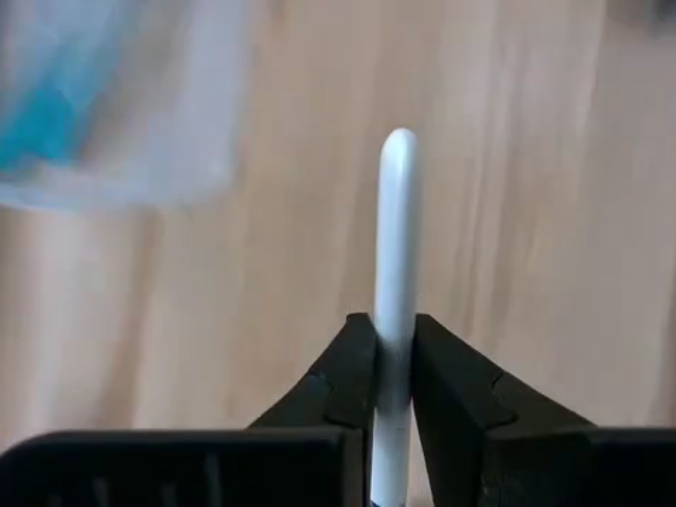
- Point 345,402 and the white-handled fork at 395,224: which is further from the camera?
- the white-handled fork at 395,224
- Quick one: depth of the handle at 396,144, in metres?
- 0.088m
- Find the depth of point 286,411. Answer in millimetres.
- 61mm
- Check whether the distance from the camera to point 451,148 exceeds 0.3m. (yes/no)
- no
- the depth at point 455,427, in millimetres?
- 72mm
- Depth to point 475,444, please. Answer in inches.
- 2.5in
